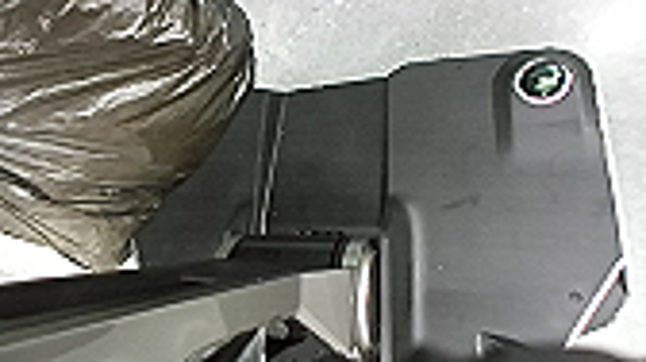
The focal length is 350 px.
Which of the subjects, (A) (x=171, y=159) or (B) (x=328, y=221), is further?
(B) (x=328, y=221)

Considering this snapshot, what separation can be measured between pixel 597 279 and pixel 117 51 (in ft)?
1.52

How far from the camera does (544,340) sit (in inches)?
13.53

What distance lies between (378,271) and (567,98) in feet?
0.90

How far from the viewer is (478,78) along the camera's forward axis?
414 mm

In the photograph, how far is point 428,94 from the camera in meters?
0.43

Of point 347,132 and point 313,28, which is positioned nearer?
point 347,132

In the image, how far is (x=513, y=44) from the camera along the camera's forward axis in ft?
2.13

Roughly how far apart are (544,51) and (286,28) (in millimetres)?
603

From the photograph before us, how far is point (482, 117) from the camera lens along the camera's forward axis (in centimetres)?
40.4

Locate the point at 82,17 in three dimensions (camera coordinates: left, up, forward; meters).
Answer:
(0.162, 0.111, 0.235)

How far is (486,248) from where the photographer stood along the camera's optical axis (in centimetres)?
37.7

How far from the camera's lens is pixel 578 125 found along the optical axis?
1.200 feet

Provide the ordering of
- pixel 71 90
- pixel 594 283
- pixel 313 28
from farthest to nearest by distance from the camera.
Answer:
pixel 313 28 → pixel 594 283 → pixel 71 90

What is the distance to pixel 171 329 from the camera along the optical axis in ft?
0.50

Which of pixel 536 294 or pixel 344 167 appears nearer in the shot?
pixel 536 294

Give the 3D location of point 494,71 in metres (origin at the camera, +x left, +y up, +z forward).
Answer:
(-0.202, 0.129, 0.408)

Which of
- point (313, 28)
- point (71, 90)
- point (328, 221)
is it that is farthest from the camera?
point (313, 28)

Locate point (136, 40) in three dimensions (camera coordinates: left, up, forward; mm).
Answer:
(133, 101, 250)

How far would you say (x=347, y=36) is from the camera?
0.76 m

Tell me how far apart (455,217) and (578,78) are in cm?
19.5

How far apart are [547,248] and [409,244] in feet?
0.46

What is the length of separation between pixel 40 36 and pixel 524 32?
2.358 ft
